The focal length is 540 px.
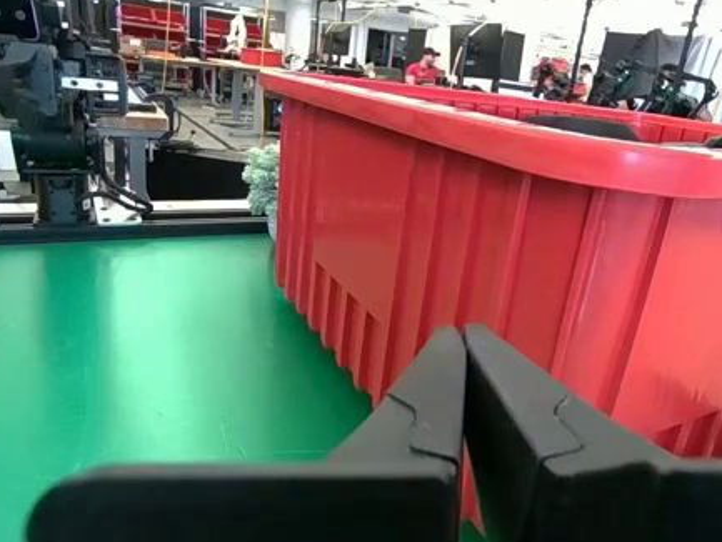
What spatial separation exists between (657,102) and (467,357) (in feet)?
11.403

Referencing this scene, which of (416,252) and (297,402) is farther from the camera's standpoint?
(297,402)

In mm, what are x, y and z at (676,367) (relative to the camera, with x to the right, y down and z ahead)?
(146, 45, 238)

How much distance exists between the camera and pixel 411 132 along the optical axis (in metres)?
0.265

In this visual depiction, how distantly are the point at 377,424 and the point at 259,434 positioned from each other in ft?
1.030

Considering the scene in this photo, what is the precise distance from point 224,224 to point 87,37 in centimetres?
27.1

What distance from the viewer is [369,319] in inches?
13.87

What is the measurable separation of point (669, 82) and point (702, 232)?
3.426 metres

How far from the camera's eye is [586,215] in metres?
0.193

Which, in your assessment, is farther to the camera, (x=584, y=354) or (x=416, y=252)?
(x=416, y=252)

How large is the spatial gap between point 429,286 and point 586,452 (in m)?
0.224

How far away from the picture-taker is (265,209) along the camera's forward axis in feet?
2.301

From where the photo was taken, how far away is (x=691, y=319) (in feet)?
0.749

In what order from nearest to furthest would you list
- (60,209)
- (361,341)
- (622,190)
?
(622,190)
(361,341)
(60,209)

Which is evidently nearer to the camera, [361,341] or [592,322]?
[592,322]

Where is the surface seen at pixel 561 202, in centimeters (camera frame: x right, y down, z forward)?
(7.7, -2.6, 20.1)

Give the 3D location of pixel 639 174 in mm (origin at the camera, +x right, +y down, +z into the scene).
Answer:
(96, -33, 177)

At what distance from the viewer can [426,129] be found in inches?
9.95

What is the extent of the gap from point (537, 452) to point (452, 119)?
0.644 feet

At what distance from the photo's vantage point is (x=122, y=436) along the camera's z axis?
0.348 metres

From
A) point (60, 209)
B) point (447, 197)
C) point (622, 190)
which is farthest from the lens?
point (60, 209)

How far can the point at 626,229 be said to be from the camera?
0.193 meters

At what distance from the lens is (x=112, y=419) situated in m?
0.363
